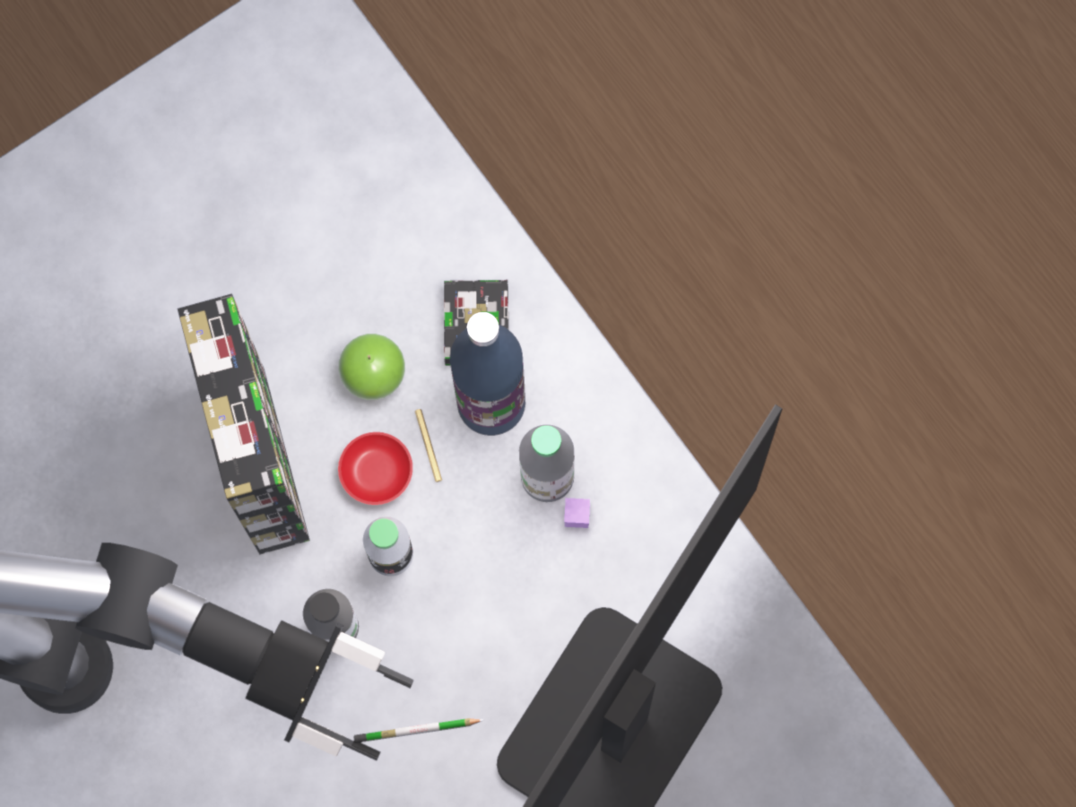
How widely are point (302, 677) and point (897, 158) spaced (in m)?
1.647

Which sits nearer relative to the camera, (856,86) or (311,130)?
(311,130)

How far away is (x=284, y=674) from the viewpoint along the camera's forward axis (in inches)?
97.41

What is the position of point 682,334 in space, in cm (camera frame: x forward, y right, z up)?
(374.8, 20.7, 9.9)

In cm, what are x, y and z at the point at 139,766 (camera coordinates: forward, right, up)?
(280.5, -42.6, -38.7)

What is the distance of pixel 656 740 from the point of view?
2.796m

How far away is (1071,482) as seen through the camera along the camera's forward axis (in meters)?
3.688

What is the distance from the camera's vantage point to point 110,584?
2458 mm

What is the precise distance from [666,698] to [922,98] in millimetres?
1346

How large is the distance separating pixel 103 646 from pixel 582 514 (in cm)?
53.2

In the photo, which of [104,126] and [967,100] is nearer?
[104,126]

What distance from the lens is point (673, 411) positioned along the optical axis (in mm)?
3720

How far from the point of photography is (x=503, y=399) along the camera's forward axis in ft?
9.024

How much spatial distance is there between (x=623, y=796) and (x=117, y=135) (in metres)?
0.939

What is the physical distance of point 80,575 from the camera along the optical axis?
245.1cm

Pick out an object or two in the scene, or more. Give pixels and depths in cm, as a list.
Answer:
- bottle [547, 463]: 273.7 cm

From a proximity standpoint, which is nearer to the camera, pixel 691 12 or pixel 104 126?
pixel 104 126

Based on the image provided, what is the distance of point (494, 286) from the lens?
290.3cm
